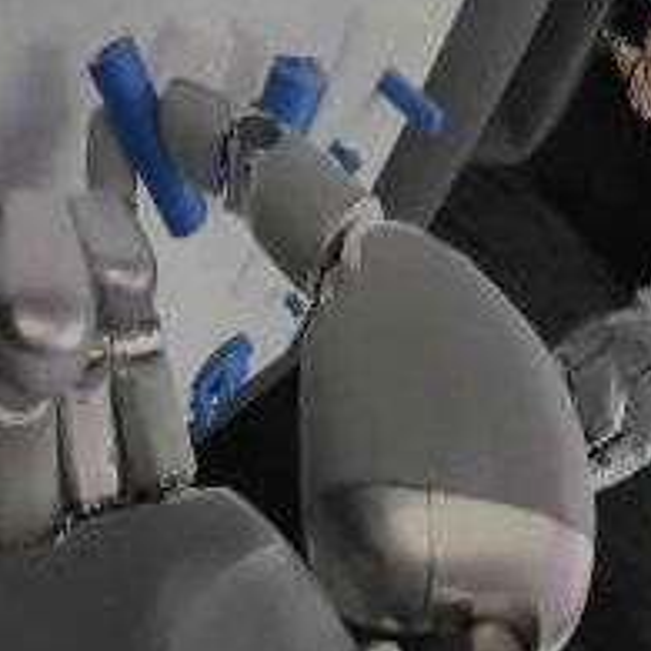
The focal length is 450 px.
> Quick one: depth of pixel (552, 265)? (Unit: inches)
102.9 inches
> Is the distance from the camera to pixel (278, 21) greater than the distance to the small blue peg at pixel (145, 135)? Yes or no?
yes
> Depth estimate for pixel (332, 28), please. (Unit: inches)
8.0 inches
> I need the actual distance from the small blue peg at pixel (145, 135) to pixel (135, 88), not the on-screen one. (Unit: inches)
0.5 inches
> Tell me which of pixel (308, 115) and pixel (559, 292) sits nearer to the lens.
pixel (308, 115)
